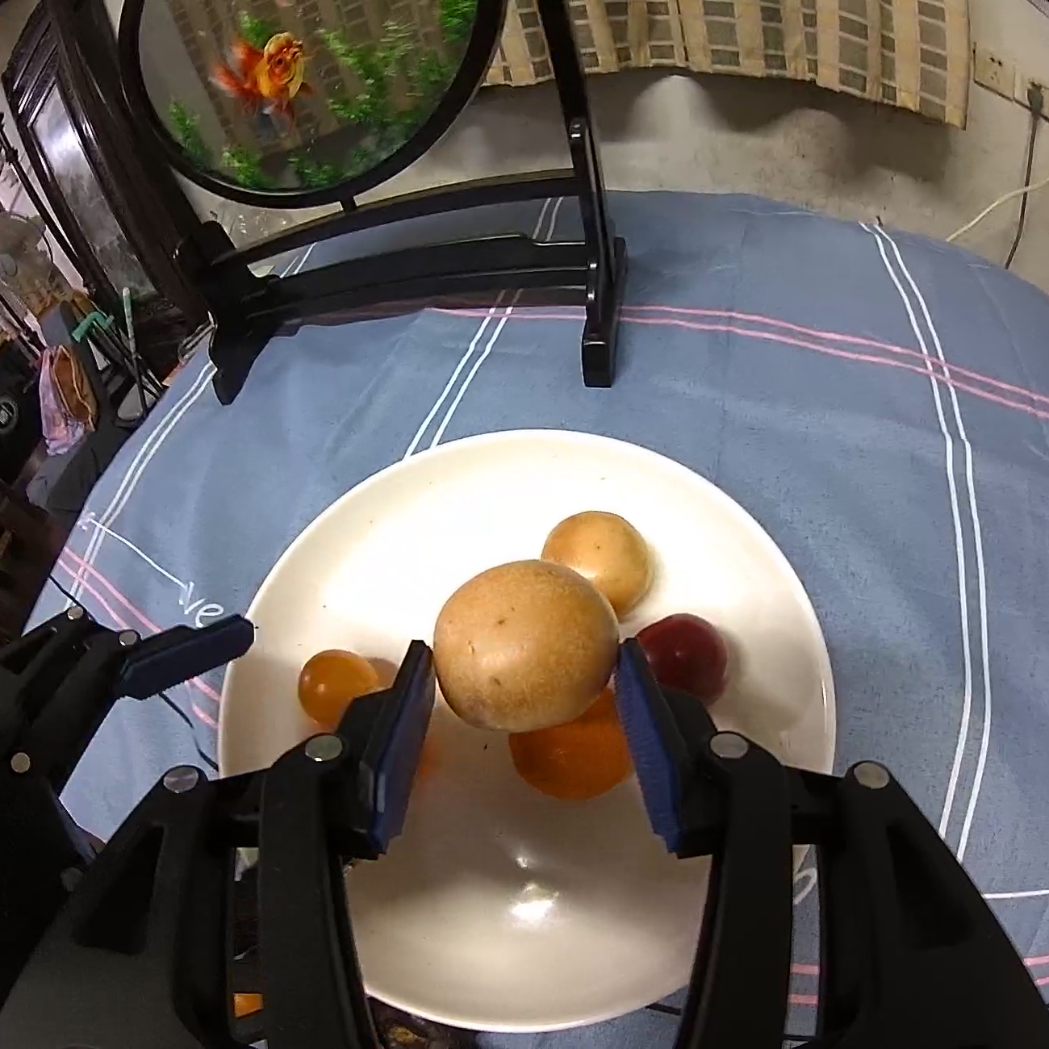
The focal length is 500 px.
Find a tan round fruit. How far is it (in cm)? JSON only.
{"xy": [526, 635], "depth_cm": 10.7}
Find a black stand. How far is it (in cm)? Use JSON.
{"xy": [252, 307], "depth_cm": 38.3}
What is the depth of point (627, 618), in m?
0.20
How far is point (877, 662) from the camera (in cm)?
16.4
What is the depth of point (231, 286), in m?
0.36
